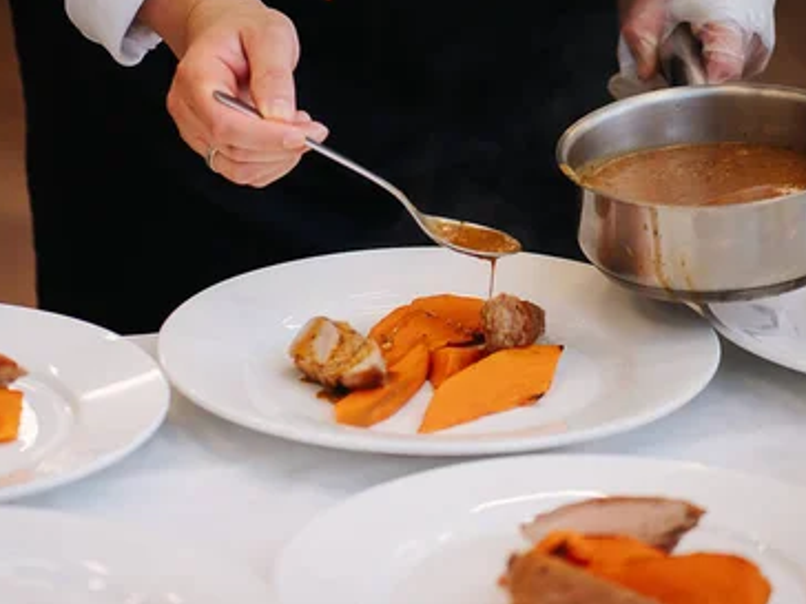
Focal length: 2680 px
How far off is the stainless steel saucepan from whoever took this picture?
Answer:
135 cm
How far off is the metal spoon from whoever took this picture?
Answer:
147 cm
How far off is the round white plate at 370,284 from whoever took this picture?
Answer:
150 cm
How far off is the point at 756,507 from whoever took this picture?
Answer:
123 cm
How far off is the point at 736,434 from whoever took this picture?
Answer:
134 cm
